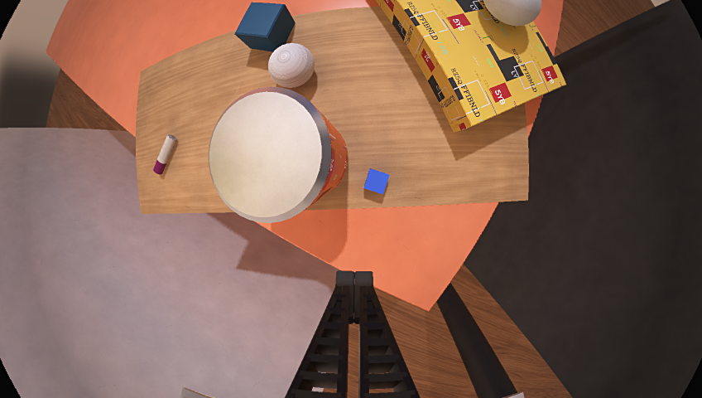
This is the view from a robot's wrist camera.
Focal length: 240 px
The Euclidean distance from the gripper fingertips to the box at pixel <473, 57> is 190 mm.
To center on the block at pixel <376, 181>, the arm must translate right.
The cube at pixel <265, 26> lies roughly 218 mm from the fingertips.
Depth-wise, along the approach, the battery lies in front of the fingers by 140 mm.
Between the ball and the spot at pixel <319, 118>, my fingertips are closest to the spot at pixel <319, 118>.
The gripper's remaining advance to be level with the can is 39 mm.
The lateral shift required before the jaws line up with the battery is 226 mm to the left.
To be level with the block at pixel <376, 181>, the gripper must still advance 107 mm.
